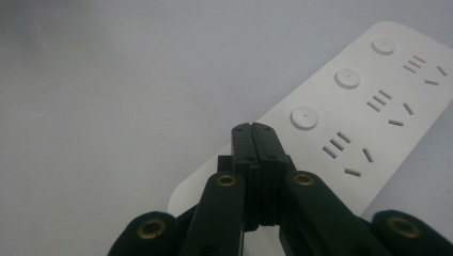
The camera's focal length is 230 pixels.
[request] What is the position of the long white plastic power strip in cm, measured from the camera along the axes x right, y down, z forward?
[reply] [6.9, -0.4, 12.5]
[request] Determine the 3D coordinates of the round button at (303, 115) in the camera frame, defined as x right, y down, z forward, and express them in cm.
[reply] [4.3, -0.7, 12.6]
